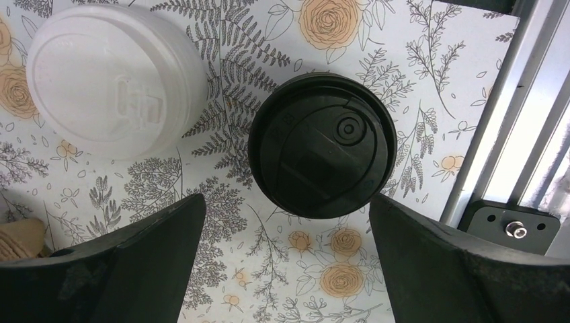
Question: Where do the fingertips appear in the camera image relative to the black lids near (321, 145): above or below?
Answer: Below.

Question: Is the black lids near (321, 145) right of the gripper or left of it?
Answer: Right.

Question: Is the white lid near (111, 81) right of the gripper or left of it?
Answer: Left.

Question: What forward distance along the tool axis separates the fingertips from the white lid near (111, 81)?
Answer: Roughly 52 mm.

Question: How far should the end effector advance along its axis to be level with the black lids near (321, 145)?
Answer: Roughly 29 mm.

